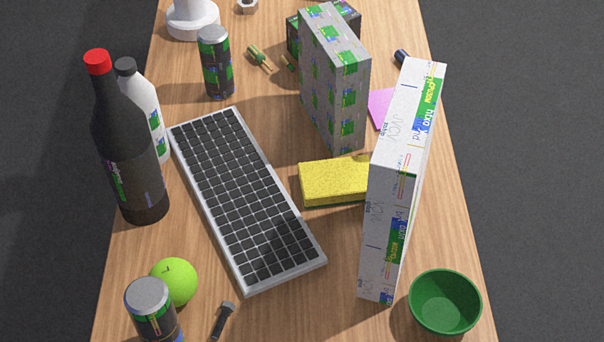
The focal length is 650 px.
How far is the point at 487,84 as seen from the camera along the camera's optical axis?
6.930 ft

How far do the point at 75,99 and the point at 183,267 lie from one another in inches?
55.18

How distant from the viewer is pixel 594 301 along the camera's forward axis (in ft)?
5.233

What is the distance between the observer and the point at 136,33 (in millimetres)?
2315

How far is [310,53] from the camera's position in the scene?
1016mm

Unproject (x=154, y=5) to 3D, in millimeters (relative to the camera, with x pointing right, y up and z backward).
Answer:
(-555, 621, -2422)

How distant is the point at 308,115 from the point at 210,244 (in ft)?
1.006

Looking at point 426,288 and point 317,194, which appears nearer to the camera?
point 426,288

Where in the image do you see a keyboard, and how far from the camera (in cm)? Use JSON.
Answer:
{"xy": [244, 201], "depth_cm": 99.3}

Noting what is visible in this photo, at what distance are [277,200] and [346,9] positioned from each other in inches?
16.79

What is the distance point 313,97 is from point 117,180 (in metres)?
0.353

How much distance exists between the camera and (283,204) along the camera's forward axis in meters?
0.988

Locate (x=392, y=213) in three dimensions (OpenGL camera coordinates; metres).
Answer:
(0.103, -0.048, -0.738)

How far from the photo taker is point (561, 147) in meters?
1.927

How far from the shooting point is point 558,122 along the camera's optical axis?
199.6cm

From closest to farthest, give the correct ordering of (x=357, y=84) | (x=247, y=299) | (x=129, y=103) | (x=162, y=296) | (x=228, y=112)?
(x=162, y=296) → (x=129, y=103) → (x=247, y=299) → (x=357, y=84) → (x=228, y=112)

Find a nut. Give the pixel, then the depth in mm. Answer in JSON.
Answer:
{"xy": [247, 6], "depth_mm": 1313}

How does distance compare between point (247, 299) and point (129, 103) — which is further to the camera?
point (247, 299)

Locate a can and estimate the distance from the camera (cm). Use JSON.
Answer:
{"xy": [216, 61], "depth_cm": 109.3}

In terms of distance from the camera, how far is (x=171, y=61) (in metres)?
1.237

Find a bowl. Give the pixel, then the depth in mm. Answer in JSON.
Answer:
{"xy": [444, 302], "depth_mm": 891}
